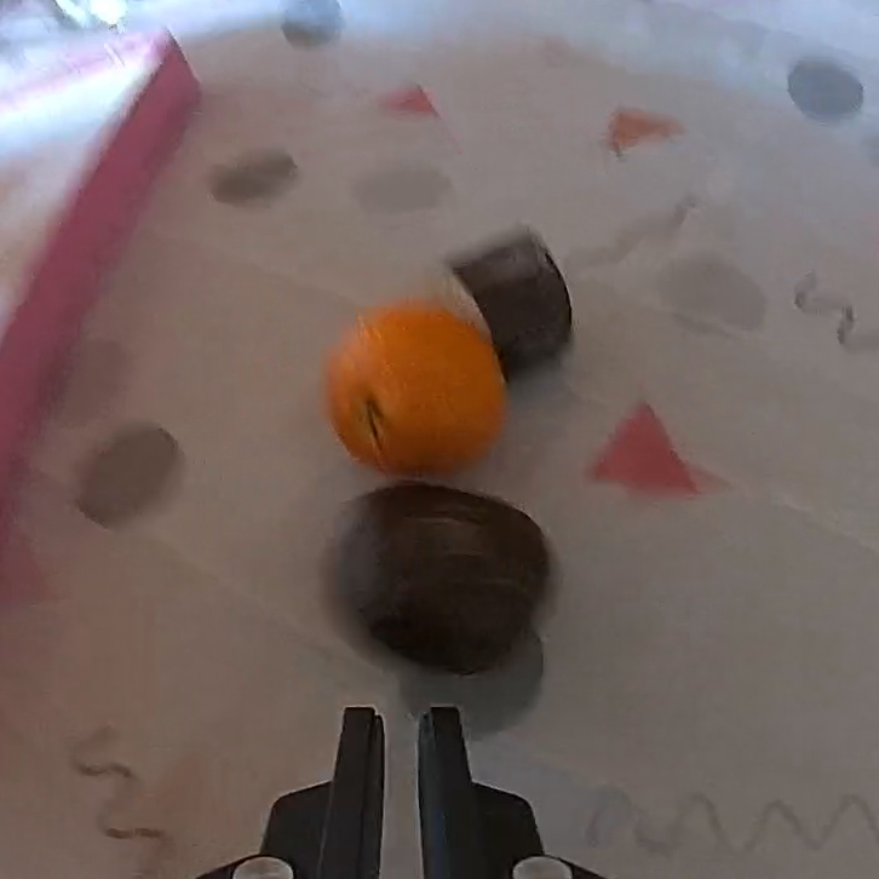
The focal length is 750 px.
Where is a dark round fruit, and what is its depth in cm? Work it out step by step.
Position in the image: (446, 575)
Opposite edges: (335, 542), (539, 610)
Span in pixels = √((539 - 335)² + (610 - 542)²) = 215 px
Actual span ≈ 4.2 cm
Distance = focal length · actual span / span in pixels = 750 · 4.2 / 215 = 14.7 cm
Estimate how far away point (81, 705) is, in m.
0.164
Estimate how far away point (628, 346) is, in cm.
18.4
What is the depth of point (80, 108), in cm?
29.3
